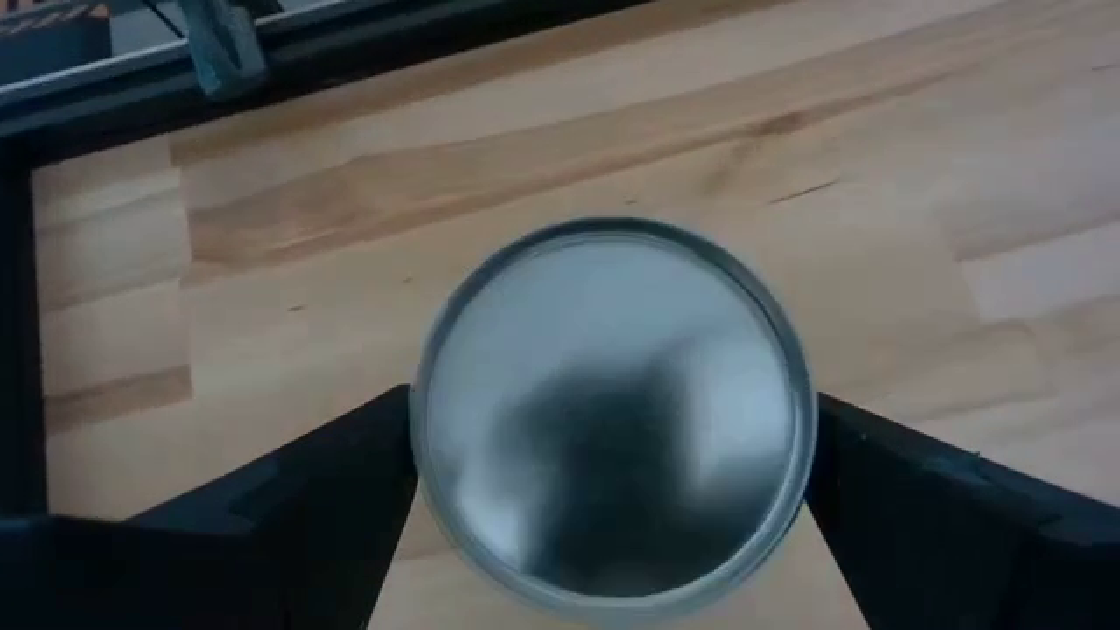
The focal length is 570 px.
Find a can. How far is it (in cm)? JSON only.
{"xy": [613, 399], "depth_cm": 9.6}
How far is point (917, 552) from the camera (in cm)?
7.3
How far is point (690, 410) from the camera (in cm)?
9.5
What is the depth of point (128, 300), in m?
0.210
